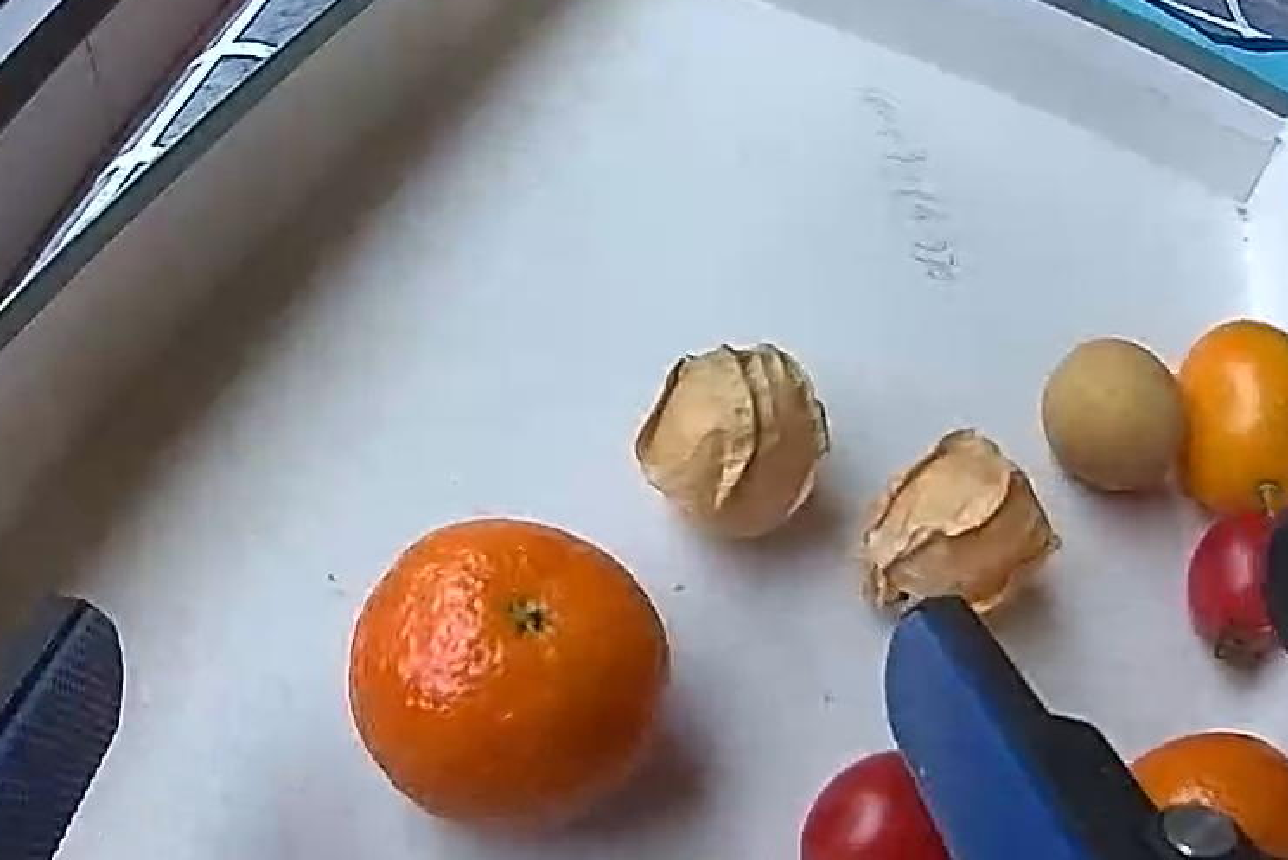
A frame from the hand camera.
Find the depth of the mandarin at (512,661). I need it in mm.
112 mm.
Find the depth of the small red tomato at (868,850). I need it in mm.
114 mm.
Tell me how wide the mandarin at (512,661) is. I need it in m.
0.037 m.
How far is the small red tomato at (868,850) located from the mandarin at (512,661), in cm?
5.2 cm.
